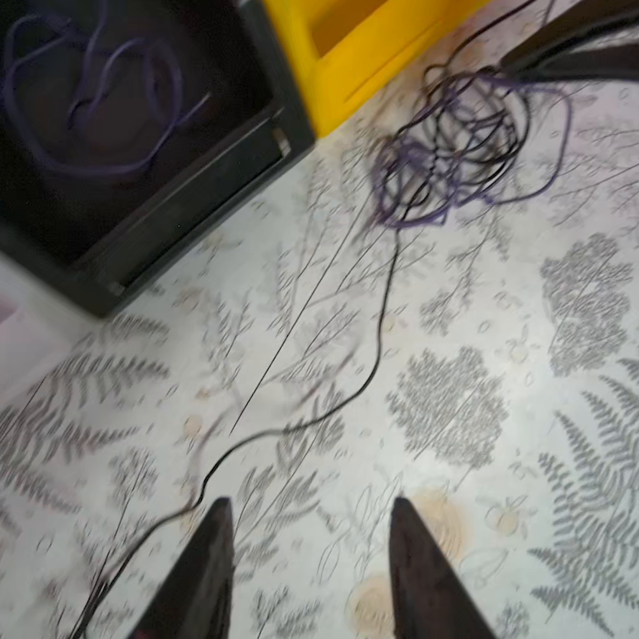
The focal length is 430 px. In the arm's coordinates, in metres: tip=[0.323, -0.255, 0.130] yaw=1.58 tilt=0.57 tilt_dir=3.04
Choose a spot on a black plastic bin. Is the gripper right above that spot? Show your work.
Black plastic bin: at (183, 219)
Spot straight below the gripper: (302, 403)
Offset right in the image ≈ -0.049 m
Offset up in the image ≈ 0.077 m
Image right, in the arm's axes = (cos(yaw), sin(yaw)) = (cos(1.58), sin(1.58)) = (-0.009, 1.000)
Image up, in the arm's axes = (-sin(yaw), cos(yaw)) = (-1.000, -0.009)
Move = offset right * image right + offset up * image up = -0.049 * (-0.009, 1.000) + 0.077 * (-1.000, -0.009) = (-0.077, -0.050) m
Goal = tip + move = (0.323, -0.255) + (-0.077, -0.050) = (0.246, -0.305) m
Length of the move = sqrt((-0.077)^2 + (-0.050)^2) = 0.092 m
Lined up (within 0.02 m)? 0.092 >= 0.02, so no
